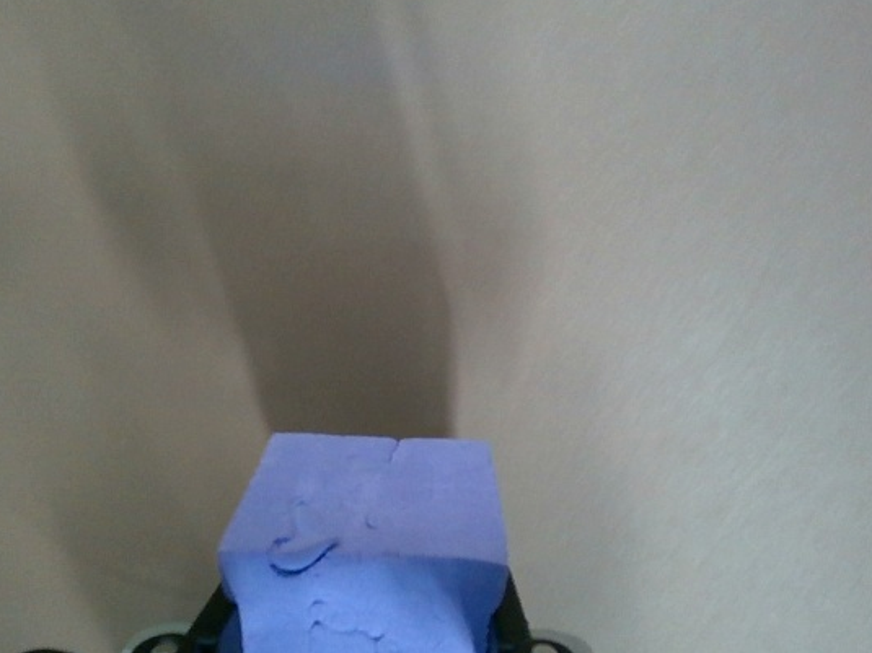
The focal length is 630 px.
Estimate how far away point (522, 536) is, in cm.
23.4
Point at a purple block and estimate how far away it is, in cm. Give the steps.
Position in the image: (364, 552)
Endpoints: (233, 597), (501, 597)
Apparent size = 501 - 233 = 268 px
Physical size ≈ 5.7 cm
Distance from the camera = focal length × physical size / apparent size = 630 × 5.7 / 268 = 13.4 cm
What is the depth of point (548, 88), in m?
0.18
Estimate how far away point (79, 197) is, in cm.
22.3
